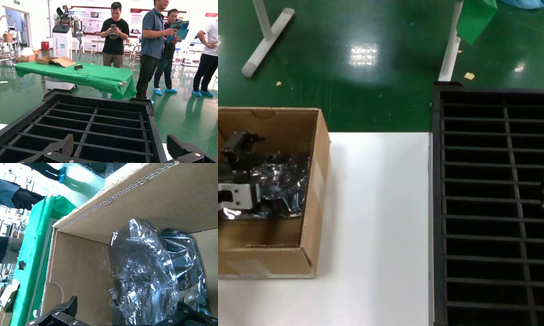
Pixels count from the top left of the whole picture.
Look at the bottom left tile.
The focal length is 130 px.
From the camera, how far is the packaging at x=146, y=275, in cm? 17.8
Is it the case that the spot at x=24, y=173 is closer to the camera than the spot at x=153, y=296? No
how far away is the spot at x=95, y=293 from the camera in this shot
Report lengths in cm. 25.5
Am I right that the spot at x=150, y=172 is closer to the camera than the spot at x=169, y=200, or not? Yes
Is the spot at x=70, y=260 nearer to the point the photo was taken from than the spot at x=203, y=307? No
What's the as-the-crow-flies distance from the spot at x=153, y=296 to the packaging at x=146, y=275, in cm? 2.7
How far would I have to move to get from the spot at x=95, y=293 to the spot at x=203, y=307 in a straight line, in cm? 17.1
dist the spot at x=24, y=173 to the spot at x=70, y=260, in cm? 608.3
